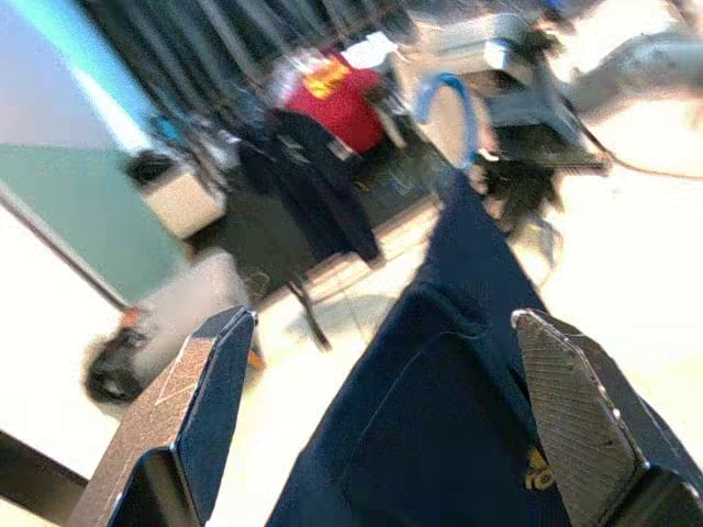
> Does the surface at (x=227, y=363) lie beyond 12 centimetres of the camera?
no
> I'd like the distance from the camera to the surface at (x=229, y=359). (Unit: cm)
8.9 centimetres
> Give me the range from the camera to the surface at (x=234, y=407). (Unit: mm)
95 millimetres
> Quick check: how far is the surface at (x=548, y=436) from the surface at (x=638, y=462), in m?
0.029 metres
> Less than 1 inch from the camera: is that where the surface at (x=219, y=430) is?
no
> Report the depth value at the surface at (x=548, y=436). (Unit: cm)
9.2 centimetres
